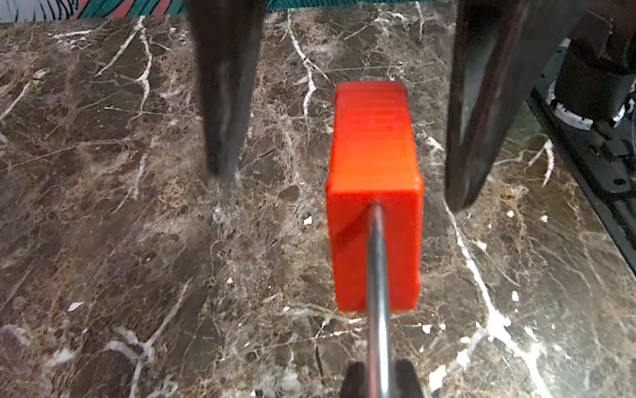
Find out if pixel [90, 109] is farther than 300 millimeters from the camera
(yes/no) Yes
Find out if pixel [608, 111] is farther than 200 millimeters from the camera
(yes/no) Yes
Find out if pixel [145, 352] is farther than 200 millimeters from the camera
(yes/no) Yes
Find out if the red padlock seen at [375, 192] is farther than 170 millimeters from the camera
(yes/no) No
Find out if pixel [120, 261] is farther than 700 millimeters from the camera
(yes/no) No
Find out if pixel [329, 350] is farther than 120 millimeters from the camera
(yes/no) Yes
